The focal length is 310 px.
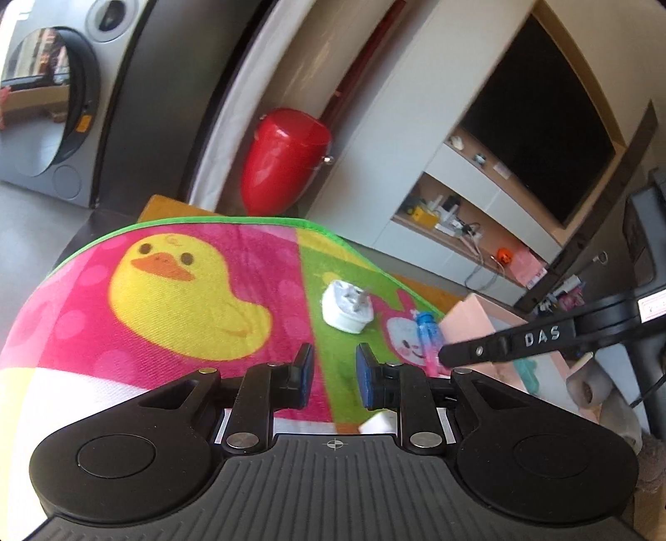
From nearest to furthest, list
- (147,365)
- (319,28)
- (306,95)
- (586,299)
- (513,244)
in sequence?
(147,365), (319,28), (306,95), (513,244), (586,299)

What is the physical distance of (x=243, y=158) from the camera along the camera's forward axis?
1.007 metres

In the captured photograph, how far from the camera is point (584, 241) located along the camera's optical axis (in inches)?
93.01

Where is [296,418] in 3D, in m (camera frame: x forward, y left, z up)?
(0.178, 0.023, -0.089)

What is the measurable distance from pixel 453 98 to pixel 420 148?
334 millimetres

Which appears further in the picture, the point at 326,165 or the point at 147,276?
the point at 326,165

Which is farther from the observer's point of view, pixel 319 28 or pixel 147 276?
pixel 319 28

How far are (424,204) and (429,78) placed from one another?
91.7 cm

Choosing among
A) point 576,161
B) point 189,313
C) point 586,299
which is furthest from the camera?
point 586,299

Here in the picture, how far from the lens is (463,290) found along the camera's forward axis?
218.6 centimetres

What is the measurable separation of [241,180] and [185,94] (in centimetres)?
38.2

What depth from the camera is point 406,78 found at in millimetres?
1241

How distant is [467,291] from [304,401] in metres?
2.366

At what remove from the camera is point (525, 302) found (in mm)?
2675

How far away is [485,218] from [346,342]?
236.4 cm

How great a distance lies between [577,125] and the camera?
1.576 meters

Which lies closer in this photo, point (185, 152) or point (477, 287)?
point (185, 152)

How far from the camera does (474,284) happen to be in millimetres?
2239

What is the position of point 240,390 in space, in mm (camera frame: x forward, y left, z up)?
(81, 26, -32)

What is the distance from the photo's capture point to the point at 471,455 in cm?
5.3

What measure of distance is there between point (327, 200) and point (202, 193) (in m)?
0.764

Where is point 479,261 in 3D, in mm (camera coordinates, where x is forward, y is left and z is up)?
(2127, -1075, 99)

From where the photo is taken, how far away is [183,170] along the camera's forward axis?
2.985 ft
